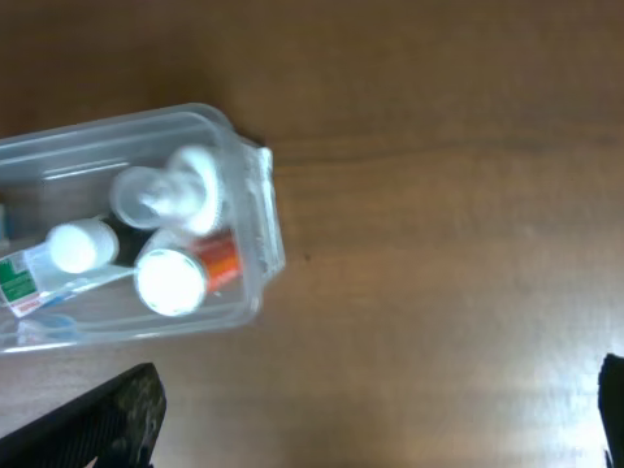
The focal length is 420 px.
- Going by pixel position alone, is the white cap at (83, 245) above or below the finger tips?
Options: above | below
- above
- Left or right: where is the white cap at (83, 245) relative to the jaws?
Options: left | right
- left
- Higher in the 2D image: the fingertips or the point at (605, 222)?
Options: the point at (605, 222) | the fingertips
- the point at (605, 222)
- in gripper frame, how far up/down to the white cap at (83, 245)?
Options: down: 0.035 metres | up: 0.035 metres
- down: 0.035 metres
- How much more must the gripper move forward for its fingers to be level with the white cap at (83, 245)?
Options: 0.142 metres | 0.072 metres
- 0.142 metres
